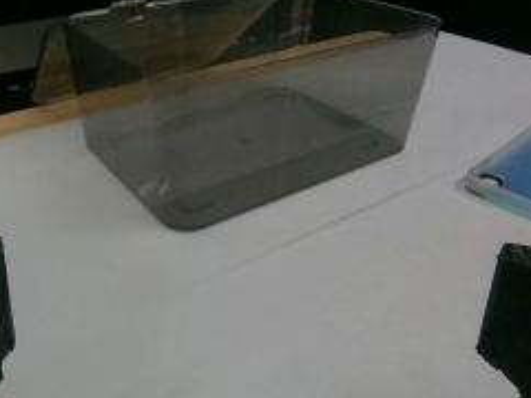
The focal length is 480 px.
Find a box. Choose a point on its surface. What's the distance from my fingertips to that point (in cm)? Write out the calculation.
Where the fingertips would meet: pixel (242, 273), depth ≈ 11.4 cm
Box: pixel (244, 87), depth ≈ 26.6 cm
Forward = object depth − fingertip depth = 26.6 − 11.4 = 15.2 cm
Right of the fingertips ≈ 1.4 cm
Down from the fingertips ≈ -9.3 cm
Straight-line distance = √(forward² + right² + down²) = √(15.2² + 1.4² + (-9.3)²) = 17.9 cm
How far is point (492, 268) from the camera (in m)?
0.28
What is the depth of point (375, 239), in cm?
30.2
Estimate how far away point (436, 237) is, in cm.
30.3
